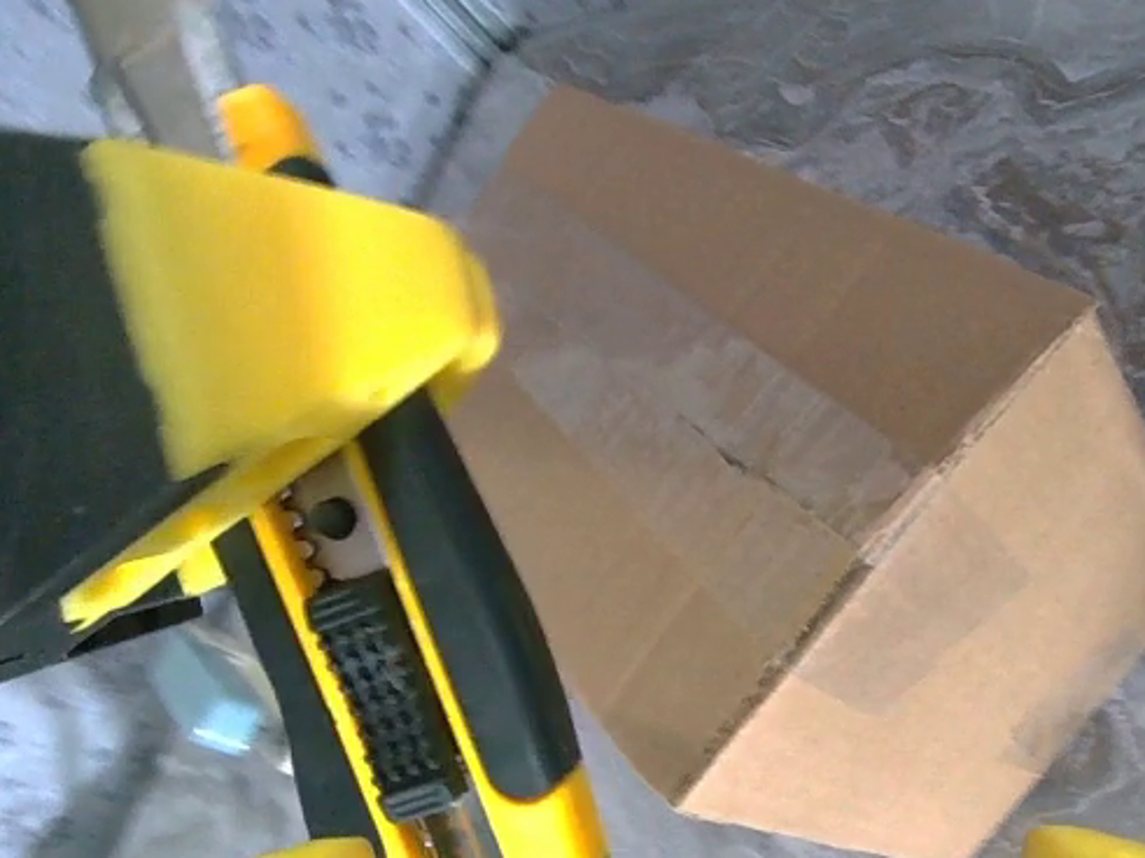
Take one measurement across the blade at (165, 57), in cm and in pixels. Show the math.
Actual size: about 1.8 cm
Edge pixels: (92, 80), (219, 42)
Apparent size = sqrt((219 - 92)^2 + (80 - 42)^2) = 133 px
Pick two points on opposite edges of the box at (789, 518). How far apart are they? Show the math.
Actual size: about 13.6 cm
Edge pixels: (676, 802), (908, 222)
Apparent size = sqrt((908 - 676)^2 + (802 - 222)^2) = 625 px
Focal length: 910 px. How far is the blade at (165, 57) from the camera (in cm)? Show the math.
Distance from the camera = focal length * actual size / apparent size = 910 * 1.8 / 133 = 12.3 cm
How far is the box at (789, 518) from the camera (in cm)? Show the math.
Distance from the camera = focal length * actual size / apparent size = 910 * 13.6 / 625 = 19.8 cm
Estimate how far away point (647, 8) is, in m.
0.643
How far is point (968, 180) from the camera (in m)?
0.417
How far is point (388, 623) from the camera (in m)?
0.117
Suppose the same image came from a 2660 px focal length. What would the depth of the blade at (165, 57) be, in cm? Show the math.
Distance from the camera = focal length * actual size / apparent size = 2660 * 1.8 / 133 = 36.0 cm
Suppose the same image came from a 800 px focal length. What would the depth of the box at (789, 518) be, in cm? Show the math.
Distance from the camera = focal length * actual size / apparent size = 800 * 13.6 / 625 = 17.4 cm
